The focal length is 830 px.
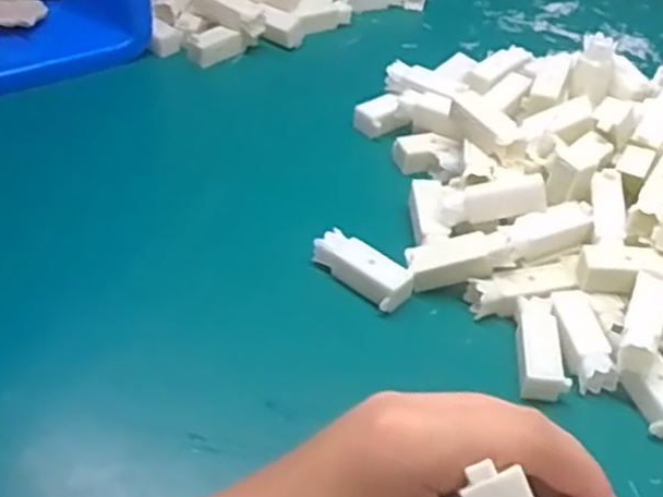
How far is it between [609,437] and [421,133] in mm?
263

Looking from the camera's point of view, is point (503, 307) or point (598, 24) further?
point (598, 24)

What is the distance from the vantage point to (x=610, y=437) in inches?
16.47

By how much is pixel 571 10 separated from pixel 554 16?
0.95 inches

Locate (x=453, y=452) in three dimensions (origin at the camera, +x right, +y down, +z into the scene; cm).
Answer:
(3.6, 5.9, 23.7)

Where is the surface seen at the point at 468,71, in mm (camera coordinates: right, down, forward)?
(105, -135, 629)

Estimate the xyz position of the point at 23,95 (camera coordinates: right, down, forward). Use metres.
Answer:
(-0.227, -0.113, 0.625)

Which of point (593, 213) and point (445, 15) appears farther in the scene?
point (445, 15)

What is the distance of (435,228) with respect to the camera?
506mm

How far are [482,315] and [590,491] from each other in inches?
9.06

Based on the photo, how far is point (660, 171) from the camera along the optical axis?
0.493 m

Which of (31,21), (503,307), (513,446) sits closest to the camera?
(513,446)

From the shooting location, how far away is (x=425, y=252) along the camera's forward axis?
483 millimetres

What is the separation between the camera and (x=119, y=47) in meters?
0.662

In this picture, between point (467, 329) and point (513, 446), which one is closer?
point (513, 446)

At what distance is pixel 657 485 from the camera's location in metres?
0.397

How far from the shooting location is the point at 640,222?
1.571ft

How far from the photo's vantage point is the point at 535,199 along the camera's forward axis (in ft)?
1.620

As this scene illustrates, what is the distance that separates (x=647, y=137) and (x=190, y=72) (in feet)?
1.170

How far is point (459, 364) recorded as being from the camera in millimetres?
458

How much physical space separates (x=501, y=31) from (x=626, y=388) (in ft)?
1.395

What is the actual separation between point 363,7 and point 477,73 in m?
0.183

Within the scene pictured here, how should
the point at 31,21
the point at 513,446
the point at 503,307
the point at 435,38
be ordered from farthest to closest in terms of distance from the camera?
the point at 435,38 > the point at 31,21 > the point at 503,307 > the point at 513,446
